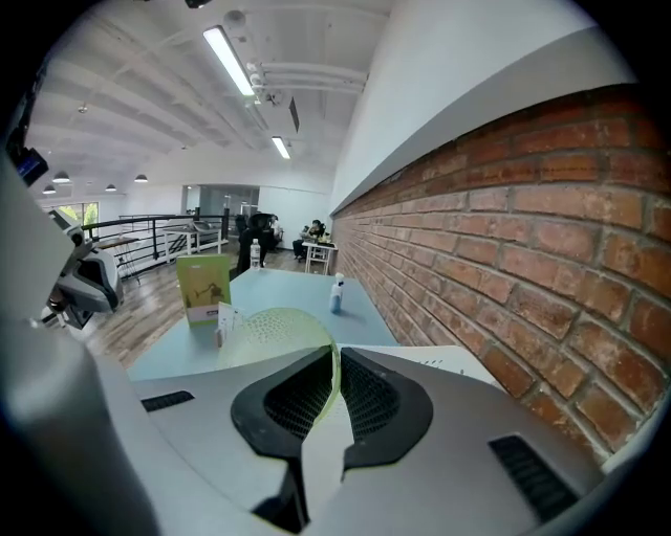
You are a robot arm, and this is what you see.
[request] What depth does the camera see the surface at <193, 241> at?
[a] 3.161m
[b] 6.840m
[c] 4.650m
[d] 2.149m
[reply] a
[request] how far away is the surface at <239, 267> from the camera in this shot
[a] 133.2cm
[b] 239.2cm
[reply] a
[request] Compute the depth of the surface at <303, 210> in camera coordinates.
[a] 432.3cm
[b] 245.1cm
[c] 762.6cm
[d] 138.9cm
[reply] a
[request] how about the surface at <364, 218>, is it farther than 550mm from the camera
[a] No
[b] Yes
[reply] b
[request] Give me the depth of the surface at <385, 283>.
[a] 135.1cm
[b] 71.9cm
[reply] b
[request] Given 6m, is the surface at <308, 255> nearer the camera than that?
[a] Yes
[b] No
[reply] a
